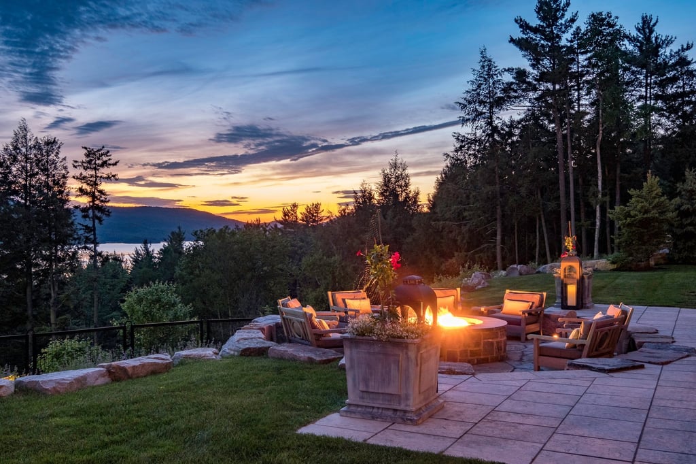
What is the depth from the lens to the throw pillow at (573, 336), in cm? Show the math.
Opposite edges: (577, 327), (569, 348)
Real size across the line of sight ≈ 29.6 cm
Size in pixels = sqrt((577 - 569)^2 + (348 - 327)^2) = 22 px
Focal length ≈ 520 px
Distance from the camera = focal length * real size / size in pixels = 520 * 29.6 / 22 = 699.6 cm
